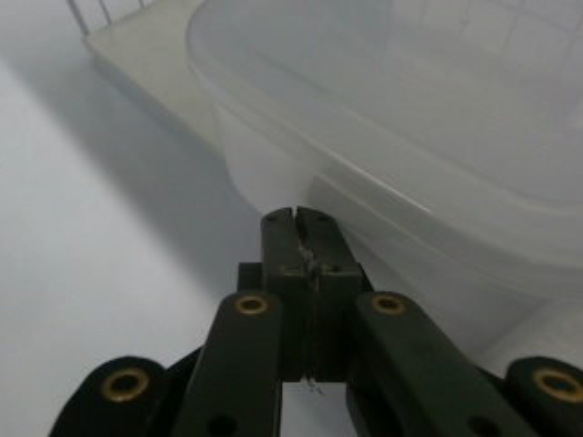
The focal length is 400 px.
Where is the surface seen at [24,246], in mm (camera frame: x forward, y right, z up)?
(165, -117, -12)

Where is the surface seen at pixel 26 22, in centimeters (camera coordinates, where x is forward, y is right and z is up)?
(26.6, -18.8, 13.9)

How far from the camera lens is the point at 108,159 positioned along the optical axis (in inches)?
7.52

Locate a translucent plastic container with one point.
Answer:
[443, 148]

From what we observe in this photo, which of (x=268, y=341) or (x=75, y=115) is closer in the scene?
(x=268, y=341)

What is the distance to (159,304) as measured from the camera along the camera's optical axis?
0.149 m

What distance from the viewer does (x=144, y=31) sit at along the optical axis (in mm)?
225

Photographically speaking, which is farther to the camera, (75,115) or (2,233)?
(75,115)

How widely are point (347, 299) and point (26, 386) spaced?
12.7 centimetres

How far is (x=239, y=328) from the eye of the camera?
6.5cm

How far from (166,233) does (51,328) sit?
57mm

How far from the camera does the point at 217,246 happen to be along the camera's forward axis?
0.533 feet

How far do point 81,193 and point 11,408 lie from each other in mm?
93

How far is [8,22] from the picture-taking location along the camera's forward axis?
0.267 metres

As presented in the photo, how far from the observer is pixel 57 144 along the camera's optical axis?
19.8 centimetres

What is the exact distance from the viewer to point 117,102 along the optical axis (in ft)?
0.702

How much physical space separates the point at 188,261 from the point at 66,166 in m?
0.088

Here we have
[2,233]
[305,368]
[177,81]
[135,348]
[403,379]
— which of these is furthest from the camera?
[177,81]
